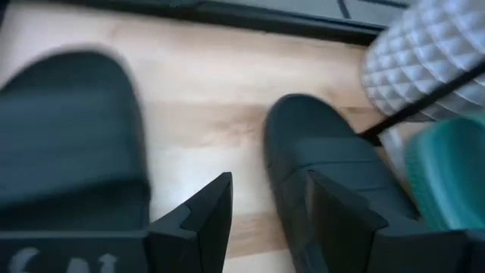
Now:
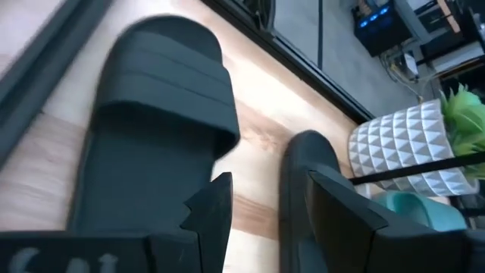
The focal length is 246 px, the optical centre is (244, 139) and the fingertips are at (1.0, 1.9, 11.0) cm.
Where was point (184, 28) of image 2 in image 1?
[58, 66]
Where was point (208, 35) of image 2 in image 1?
[96, 58]
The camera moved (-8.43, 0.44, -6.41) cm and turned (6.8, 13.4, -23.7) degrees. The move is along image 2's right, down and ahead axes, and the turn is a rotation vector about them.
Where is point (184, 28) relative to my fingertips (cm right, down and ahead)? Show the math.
Match in image 1: (58, 66)
Lens distortion: small
With the camera's turn undone = (58, 66) rotated by (-6.8, -13.4, 23.7) degrees = (14, -8)
Parallax in x = 14 - 184 = -170 px
Pixels from centre = 14 - 244 = -230 px
Depth = (focal length × move right - pixels from centre × move ahead) / parallax = (246 × (-8.43) - (-230) × (-6.41)) / (-170) = (-2073.78 - 1474.3) / (-170) = -3548.08 / (-170) = 20.9 cm
Right of the camera = (x - centre x) × depth / focal length = (184 - 244) × 20.9 / 246 = -5.1 cm
Down from the camera = (y - centre y) × depth / focal length = (28 - 139) × 20.9 / 246 = -9.4 cm
From the fingertips = (right, down, depth) - fingertips = (-5.1, -9.4, 20.9) - (1.0, 1.9, 11.0) = (-6.1, -11.3, 9.9) cm
Between the fingers? no
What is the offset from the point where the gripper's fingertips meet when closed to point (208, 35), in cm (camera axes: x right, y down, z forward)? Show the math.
Match in image 1: (96, 58)
Lens distortion: small
With the camera's turn undone = (96, 58) rotated by (-6.8, -13.4, 23.7) degrees = (64, 8)
Parallax in x = 64 - 208 = -144 px
Pixels from centre = 64 - 244 = -180 px
Depth = (focal length × move right - pixels from centre × move ahead) / parallax = (246 × (-8.43) - (-180) × (-6.41)) / (-144) = (-2073.78 - 1153.8) / (-144) = -3227.58 / (-144) = 22.4 cm
Right of the camera = (x - centre x) × depth / focal length = (208 - 244) × 22.4 / 246 = -3.3 cm
Down from the camera = (y - centre y) × depth / focal length = (35 - 139) × 22.4 / 246 = -9.5 cm
From the fingertips = (right, down, depth) - fingertips = (-3.3, -9.5, 22.4) - (1.0, 1.9, 11.0) = (-4.3, -11.4, 11.4) cm
Between the fingers? no
